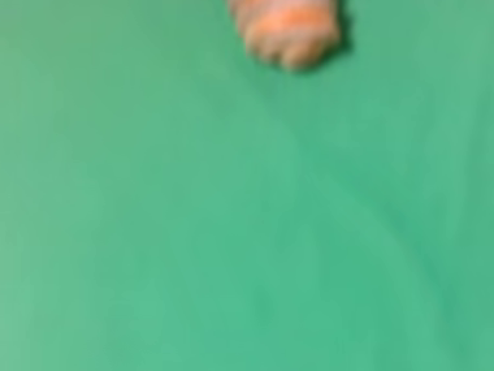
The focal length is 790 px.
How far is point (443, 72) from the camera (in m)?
0.490
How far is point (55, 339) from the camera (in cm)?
45.4
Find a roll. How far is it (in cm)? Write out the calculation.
Position in the image: (286, 25)
Edges: (238, 33), (341, 33)
Size in pixels = 341 - 238 = 103 px
True size ≈ 6.3 cm
Depth = focal length * true size / size in pixels = 790 * 6.3 / 103 = 48.3 cm
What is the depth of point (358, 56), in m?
0.494
